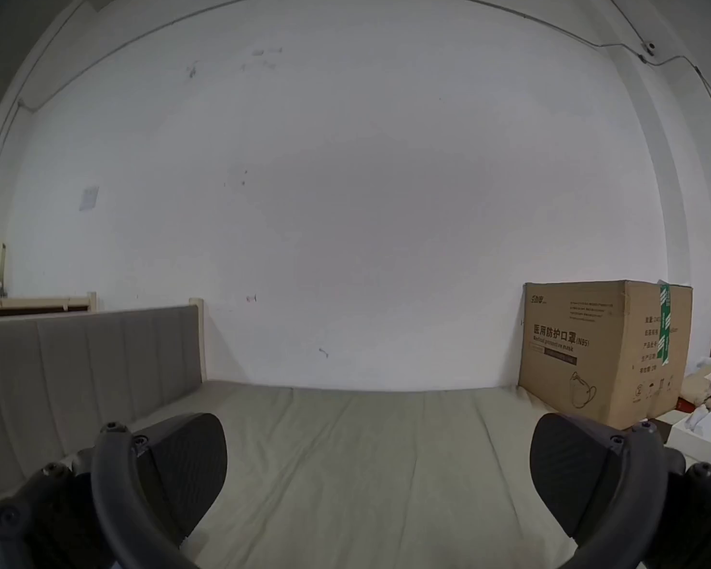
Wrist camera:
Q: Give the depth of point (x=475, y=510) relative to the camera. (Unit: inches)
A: ~15.2 inches
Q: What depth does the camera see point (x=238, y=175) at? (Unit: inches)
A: ~47.3 inches
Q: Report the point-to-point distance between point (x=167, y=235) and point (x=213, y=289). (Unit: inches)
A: ~16.4 inches
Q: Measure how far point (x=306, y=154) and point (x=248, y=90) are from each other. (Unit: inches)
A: ~23.7 inches
